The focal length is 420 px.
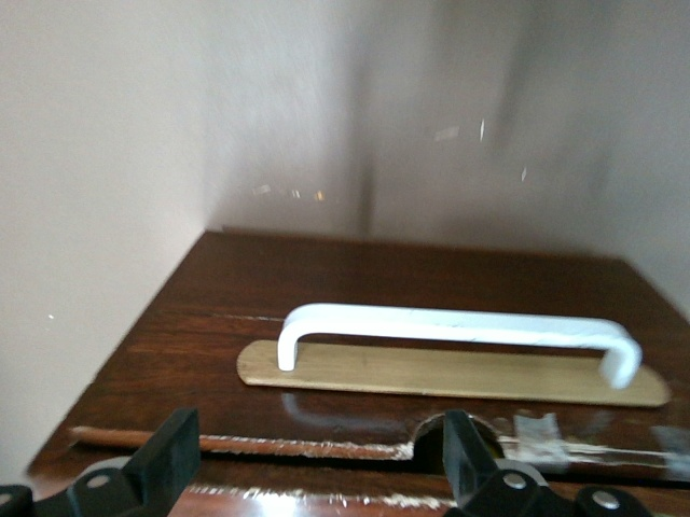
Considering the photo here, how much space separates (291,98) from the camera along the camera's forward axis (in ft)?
0.918

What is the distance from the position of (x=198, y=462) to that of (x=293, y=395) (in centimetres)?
4.6

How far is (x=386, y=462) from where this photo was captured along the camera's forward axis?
0.164 metres

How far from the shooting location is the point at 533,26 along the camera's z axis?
0.253 meters

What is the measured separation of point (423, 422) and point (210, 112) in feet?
0.787

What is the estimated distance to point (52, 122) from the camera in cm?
29.3

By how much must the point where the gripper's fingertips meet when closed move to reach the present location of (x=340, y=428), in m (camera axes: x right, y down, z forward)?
(0.007, 0.005, 0.006)

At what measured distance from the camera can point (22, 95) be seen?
28.4cm

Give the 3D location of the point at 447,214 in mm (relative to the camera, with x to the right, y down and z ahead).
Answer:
(76, -37, 319)

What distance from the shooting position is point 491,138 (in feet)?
0.947

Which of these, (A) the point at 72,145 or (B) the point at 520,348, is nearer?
(B) the point at 520,348

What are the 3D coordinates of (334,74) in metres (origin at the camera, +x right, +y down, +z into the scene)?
(-0.009, -0.123, 0.271)

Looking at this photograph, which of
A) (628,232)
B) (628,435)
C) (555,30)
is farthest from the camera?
(628,232)

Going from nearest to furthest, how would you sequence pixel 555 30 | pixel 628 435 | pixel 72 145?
pixel 628 435 < pixel 555 30 < pixel 72 145

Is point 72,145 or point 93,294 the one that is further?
point 93,294

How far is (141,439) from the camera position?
162 millimetres

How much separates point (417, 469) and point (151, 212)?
10.76 inches

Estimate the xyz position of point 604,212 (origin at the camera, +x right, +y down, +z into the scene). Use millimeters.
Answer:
(194, -38, 314)

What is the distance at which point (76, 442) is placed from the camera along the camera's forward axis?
0.528 ft

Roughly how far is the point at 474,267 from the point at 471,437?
0.175 meters

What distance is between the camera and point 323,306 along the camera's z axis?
0.185 metres

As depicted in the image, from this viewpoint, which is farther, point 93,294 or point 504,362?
point 93,294

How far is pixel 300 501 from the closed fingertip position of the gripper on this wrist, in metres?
0.029

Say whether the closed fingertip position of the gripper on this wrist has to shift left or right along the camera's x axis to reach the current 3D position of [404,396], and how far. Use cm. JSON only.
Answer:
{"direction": "right", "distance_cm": 3.5}

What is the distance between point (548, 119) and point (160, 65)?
0.855 ft

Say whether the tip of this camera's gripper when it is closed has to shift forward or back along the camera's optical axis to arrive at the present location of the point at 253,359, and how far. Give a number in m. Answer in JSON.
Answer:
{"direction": "forward", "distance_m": 0.034}

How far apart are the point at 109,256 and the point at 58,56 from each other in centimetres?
15.2
